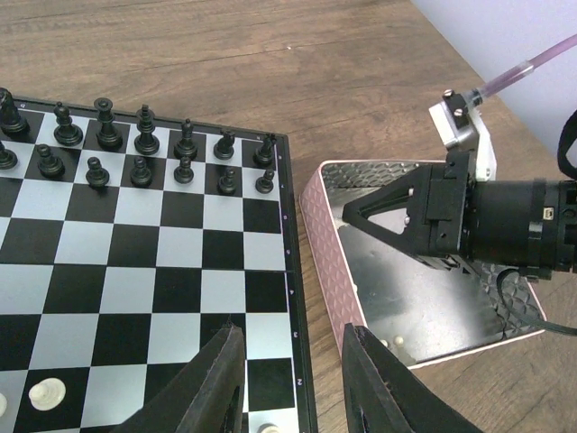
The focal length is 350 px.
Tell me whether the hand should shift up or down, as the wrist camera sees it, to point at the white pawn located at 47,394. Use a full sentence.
In my own camera frame, to point at the white pawn located at 47,394 I have to go down.
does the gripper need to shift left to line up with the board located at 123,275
Yes.
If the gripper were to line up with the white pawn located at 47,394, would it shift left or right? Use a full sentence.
In the photo, the white pawn located at 47,394 is found to the left of the gripper.
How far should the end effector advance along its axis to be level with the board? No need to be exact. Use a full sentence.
The approach depth from the fingertips to the board is about 0.13m.
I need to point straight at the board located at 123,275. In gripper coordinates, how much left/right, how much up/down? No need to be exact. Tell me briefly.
You'd move 0.12m left and 0.06m down.
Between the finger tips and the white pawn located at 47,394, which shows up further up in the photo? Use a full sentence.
The finger tips are further up in the photo.
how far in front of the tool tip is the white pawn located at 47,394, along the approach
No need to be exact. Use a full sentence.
The along-axis distance from the fingertips to the white pawn located at 47,394 works out to 0.06m.
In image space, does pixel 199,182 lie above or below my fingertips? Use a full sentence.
Pixel 199,182 appears above the fingertips in the image.
